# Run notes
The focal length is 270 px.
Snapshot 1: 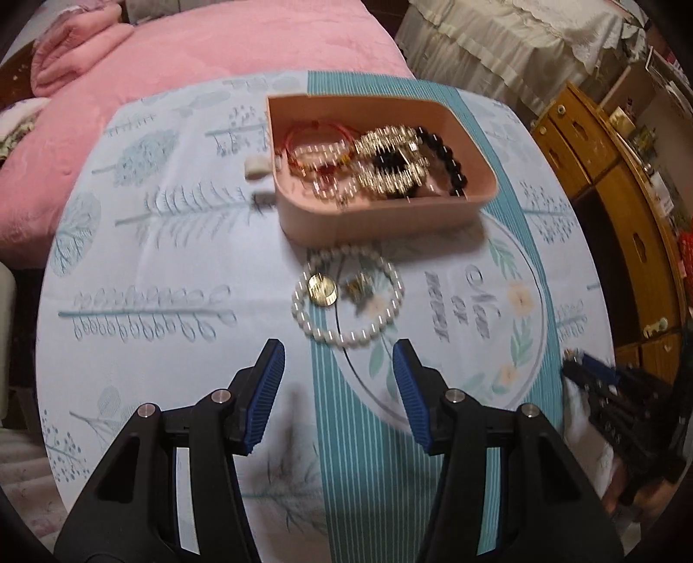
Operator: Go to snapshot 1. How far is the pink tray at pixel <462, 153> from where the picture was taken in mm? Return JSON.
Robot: {"result_mm": 218}
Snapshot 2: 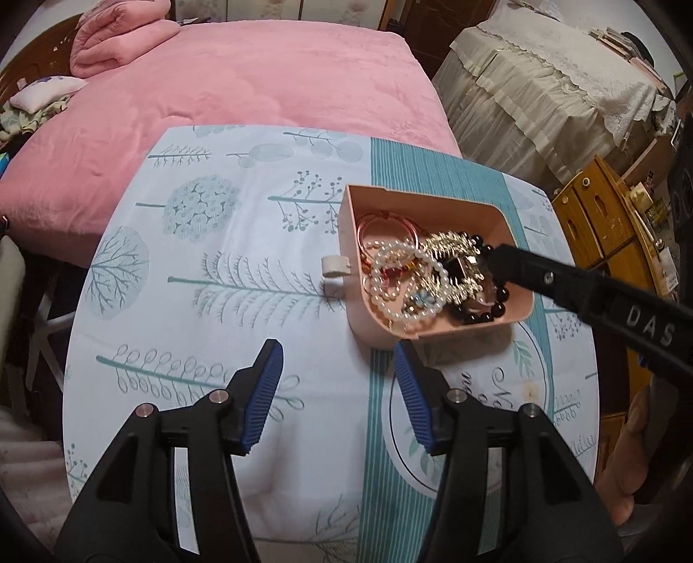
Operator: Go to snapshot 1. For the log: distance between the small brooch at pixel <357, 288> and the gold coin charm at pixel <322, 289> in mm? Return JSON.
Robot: {"result_mm": 25}
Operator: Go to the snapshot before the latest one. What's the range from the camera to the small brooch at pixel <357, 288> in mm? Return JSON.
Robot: {"result_mm": 184}
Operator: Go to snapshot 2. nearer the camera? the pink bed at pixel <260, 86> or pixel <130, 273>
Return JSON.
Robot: {"result": "pixel <130, 273>"}
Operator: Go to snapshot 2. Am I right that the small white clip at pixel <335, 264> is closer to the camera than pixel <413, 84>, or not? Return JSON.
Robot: {"result": true}
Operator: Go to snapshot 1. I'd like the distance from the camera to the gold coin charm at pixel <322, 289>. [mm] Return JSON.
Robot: {"result_mm": 179}
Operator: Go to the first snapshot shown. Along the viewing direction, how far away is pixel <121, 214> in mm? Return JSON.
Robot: {"result_mm": 183}
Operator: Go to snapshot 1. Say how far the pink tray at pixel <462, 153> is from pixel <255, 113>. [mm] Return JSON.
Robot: {"result_mm": 219}
